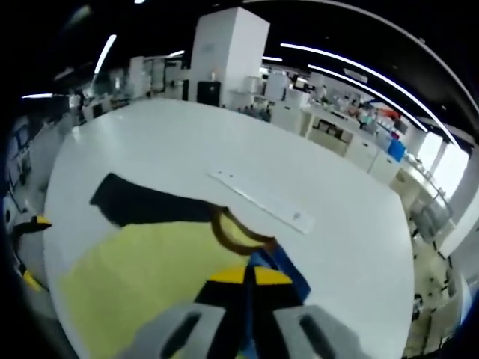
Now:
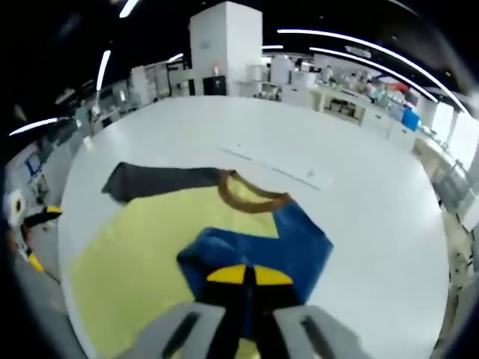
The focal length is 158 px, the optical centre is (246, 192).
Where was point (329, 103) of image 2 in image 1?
[318, 122]
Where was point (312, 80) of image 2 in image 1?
[305, 99]
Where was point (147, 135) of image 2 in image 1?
[137, 143]
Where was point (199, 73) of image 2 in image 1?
[195, 75]
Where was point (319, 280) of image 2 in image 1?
hidden
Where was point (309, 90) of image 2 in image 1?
[301, 109]
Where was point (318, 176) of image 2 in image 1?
[303, 219]
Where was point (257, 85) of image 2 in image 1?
[250, 97]
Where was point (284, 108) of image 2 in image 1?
[274, 132]
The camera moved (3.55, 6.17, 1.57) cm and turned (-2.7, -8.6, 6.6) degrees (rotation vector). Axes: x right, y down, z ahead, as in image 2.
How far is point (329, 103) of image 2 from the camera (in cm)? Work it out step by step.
In image 1: (318, 122)
Lens distortion: too large to triangulate
Estimated depth ≈ 341.2 cm
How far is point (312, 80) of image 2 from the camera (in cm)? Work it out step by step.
In image 1: (305, 99)
Lens distortion: too large to triangulate
Estimated depth ≈ 167.0 cm
